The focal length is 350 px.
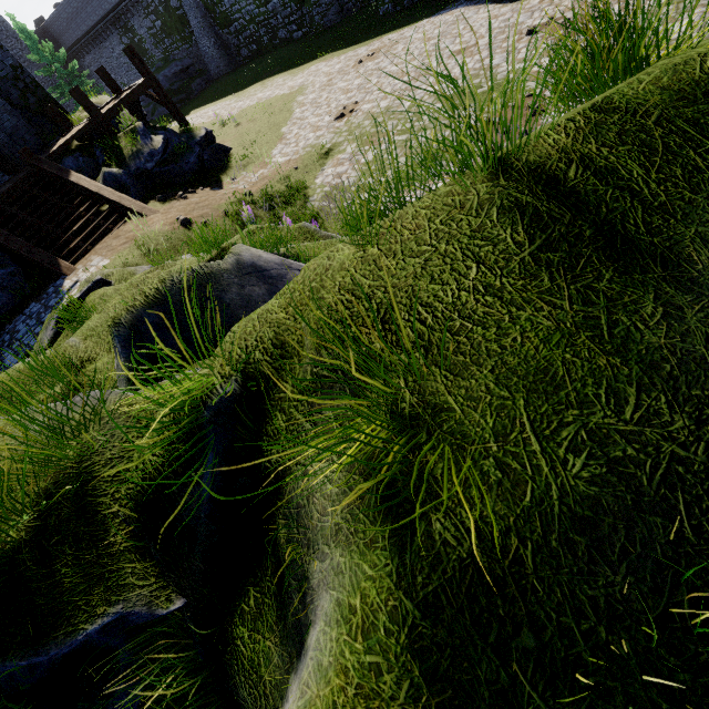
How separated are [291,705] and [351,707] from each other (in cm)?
28

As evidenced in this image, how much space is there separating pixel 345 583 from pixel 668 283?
1.78 metres

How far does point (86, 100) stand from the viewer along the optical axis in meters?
13.5

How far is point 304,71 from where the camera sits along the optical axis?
68.7 feet

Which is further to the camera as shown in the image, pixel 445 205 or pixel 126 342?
pixel 126 342

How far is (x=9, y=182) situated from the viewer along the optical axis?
13664 millimetres

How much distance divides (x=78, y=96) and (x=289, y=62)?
1565 cm

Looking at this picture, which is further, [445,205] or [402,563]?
[445,205]

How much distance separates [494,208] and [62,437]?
3209mm

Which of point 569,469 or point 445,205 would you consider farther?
point 445,205

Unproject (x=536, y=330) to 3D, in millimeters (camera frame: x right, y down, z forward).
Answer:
(745, -97, 1449)

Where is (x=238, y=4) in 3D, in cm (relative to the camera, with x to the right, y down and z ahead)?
(-941, -2841, 2881)

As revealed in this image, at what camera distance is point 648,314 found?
4.58 feet

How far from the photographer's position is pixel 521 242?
1.62 metres

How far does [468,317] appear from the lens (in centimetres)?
154

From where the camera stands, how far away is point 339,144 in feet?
42.1

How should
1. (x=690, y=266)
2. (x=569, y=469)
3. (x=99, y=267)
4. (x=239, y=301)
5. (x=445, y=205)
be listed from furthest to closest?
(x=99, y=267) → (x=239, y=301) → (x=445, y=205) → (x=690, y=266) → (x=569, y=469)

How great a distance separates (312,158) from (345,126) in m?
1.92

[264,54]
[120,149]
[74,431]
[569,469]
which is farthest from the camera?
[264,54]

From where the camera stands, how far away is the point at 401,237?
1930 millimetres

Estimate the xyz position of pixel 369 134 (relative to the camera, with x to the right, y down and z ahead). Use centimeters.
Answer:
(52, -761, 1227)

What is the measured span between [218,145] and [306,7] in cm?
1715

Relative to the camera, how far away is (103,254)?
35.8 feet
